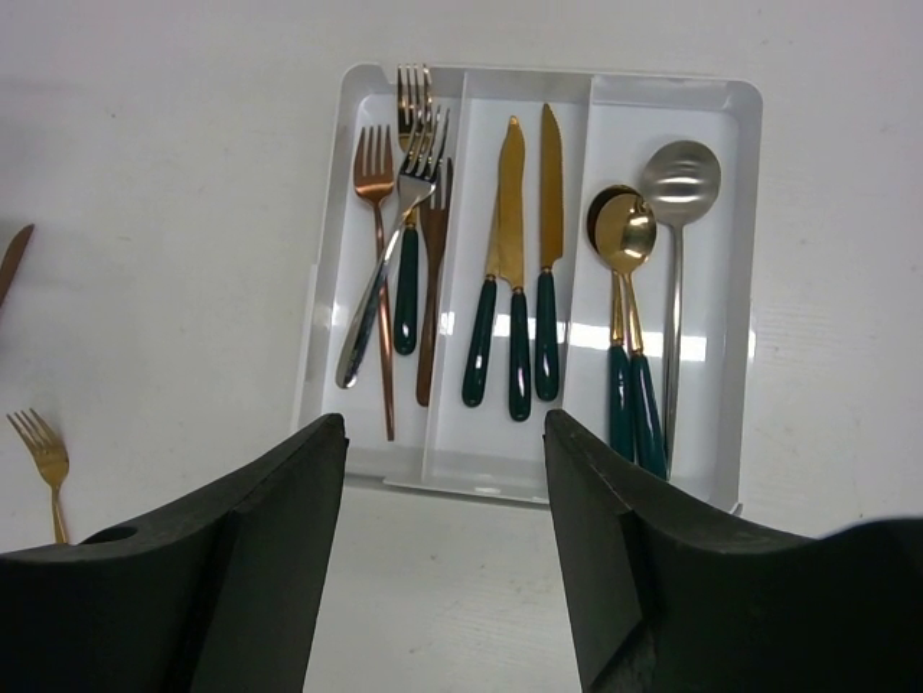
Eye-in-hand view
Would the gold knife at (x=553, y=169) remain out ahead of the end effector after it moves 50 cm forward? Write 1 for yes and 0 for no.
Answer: 0
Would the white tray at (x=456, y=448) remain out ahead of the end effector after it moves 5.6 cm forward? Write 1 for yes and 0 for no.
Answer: 1
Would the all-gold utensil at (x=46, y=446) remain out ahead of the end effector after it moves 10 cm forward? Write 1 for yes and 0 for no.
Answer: 1
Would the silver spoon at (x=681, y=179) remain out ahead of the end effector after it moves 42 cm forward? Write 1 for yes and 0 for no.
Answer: 0
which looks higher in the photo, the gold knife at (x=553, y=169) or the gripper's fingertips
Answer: The gold knife at (x=553, y=169)
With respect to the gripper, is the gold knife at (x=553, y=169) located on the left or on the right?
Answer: Right
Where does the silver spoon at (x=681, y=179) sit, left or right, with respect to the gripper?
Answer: Right
